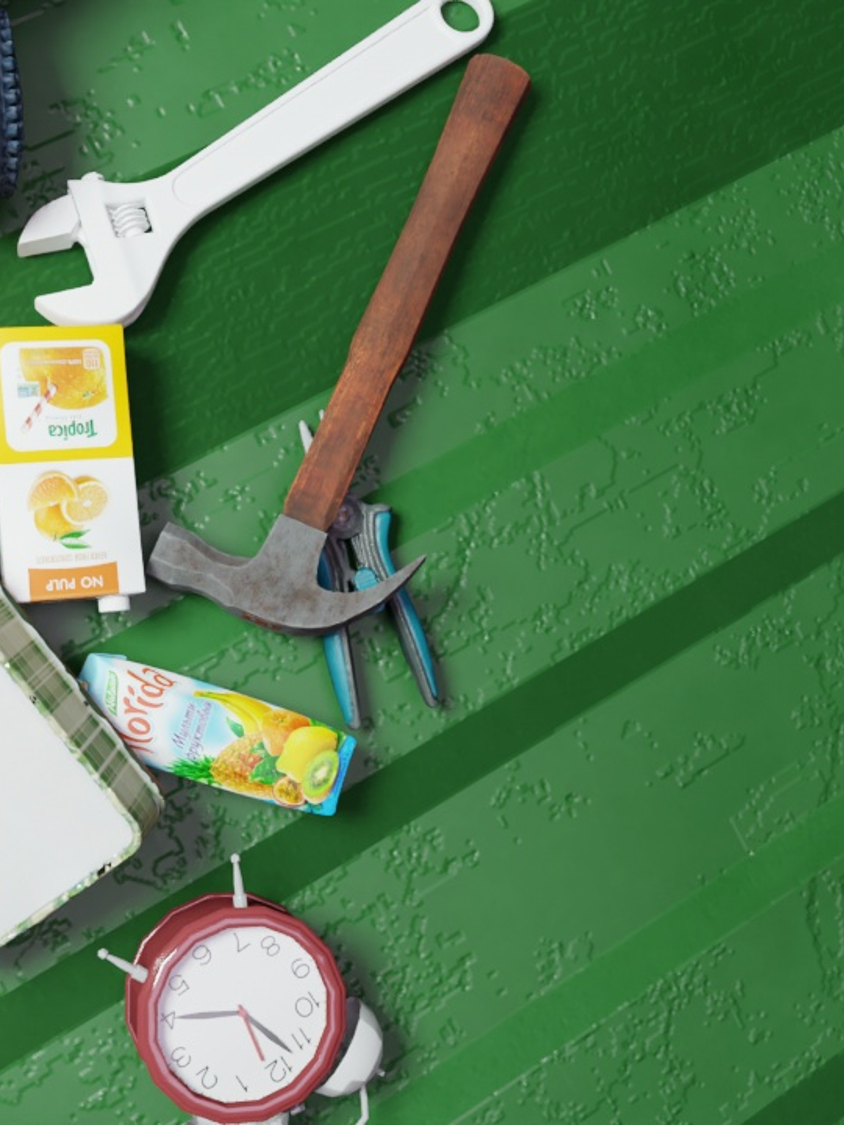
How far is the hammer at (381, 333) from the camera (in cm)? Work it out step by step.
Edge pixels: (528, 73), (187, 593)
Physical size across the line of sight: about 28.9 cm
Size in the image = sqrt((528 - 187)^2 + (593 - 73)^2) = 622 px
Focal length: about 1430 px
Depth = focal length * physical size / size in the image = 1430 * 28.9 / 622 = 66.4 cm
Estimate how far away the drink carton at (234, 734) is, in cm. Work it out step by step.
Edge pixels: (77, 677), (350, 762)
Physical size across the line of sight: about 12.6 cm
Size in the image = sqrt((350 - 77)^2 + (762 - 677)^2) = 286 px
Depth = focal length * physical size / size in the image = 1430 * 12.6 / 286 = 63.0 cm
